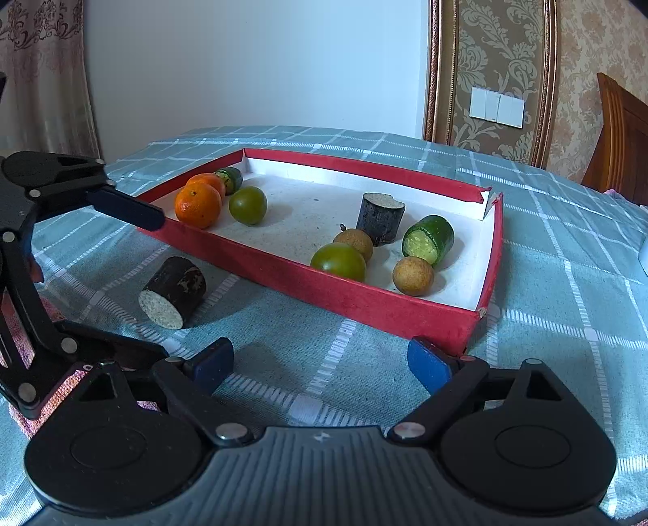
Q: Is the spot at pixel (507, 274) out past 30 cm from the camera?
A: no
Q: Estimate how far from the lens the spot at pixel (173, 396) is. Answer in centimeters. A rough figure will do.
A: 7 cm
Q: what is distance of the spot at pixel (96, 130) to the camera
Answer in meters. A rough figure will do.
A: 0.88 m
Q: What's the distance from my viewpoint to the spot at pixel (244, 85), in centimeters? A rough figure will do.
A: 79 cm
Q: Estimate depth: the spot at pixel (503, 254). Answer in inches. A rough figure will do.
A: 9 in
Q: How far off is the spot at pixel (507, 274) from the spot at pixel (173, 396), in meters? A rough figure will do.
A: 0.24 m
